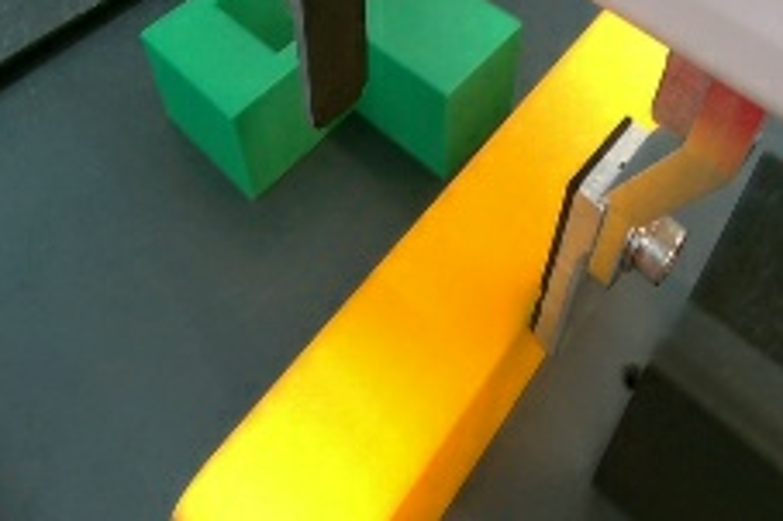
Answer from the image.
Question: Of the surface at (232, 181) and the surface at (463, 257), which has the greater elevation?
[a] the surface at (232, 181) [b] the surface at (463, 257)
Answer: [b]

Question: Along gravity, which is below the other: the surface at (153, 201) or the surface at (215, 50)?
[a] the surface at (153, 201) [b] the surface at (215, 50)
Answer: [a]

